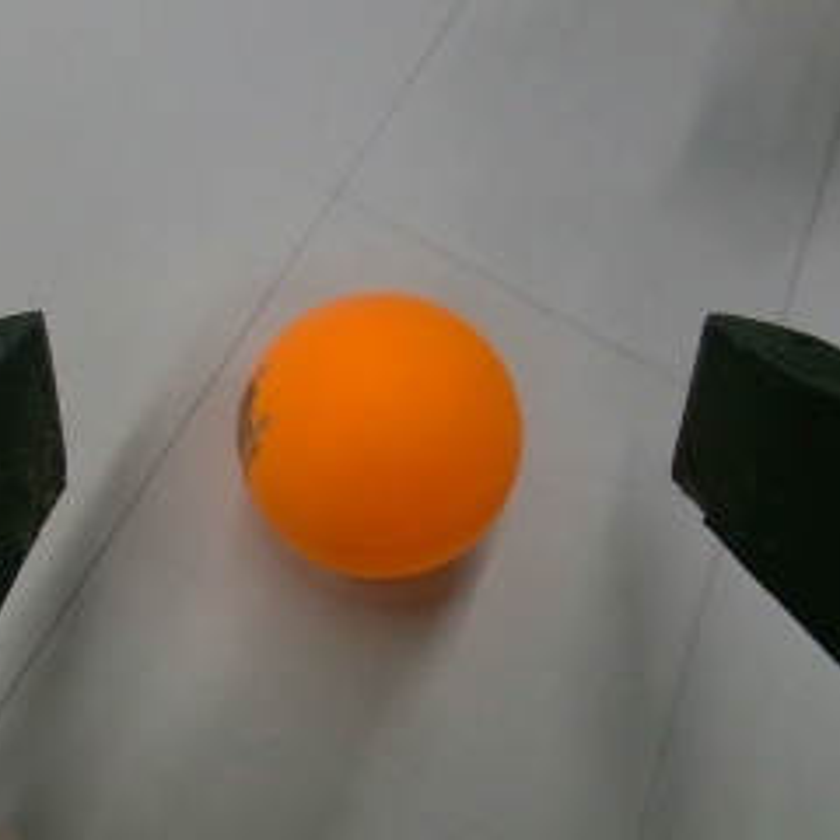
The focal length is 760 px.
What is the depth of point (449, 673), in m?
0.12
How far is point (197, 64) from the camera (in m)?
0.16
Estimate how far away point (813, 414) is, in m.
0.08
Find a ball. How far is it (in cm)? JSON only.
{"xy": [383, 432], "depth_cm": 9.1}
